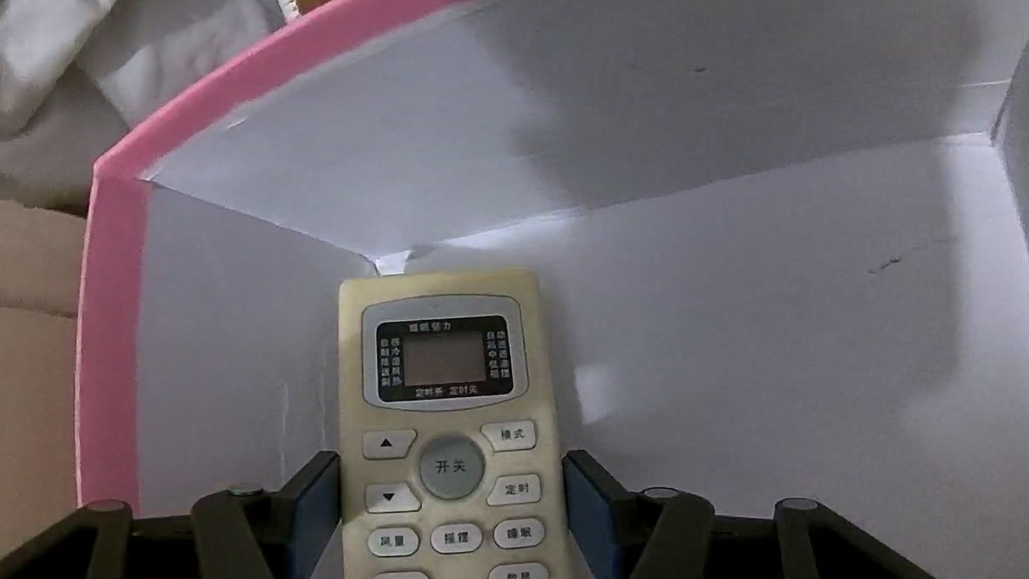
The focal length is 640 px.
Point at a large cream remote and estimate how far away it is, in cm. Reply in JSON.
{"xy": [455, 506], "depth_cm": 12.5}
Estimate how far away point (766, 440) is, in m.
0.138
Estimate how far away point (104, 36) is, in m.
0.181
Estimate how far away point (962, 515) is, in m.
0.108
